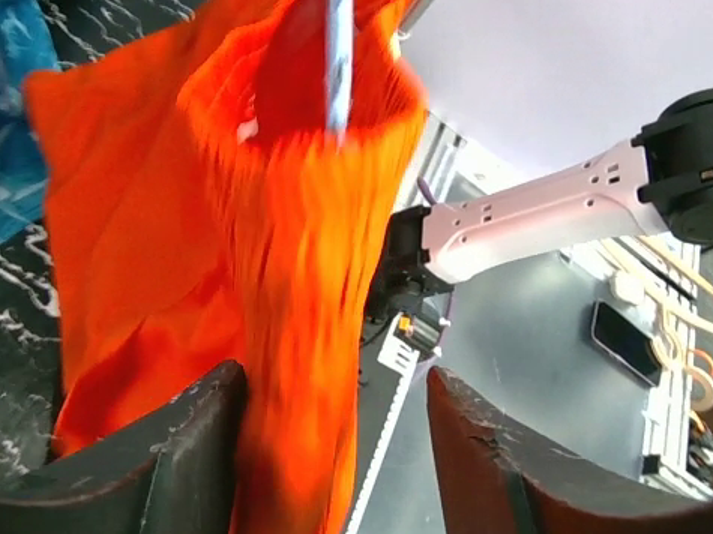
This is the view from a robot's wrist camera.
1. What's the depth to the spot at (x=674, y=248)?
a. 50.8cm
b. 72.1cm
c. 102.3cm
c
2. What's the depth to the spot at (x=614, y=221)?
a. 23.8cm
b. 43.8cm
b
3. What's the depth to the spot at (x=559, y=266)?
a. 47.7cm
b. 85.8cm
b
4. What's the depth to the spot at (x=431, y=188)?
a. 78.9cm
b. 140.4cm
a
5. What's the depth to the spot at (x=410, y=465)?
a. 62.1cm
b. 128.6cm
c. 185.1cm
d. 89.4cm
a
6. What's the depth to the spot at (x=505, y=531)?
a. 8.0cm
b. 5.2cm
a
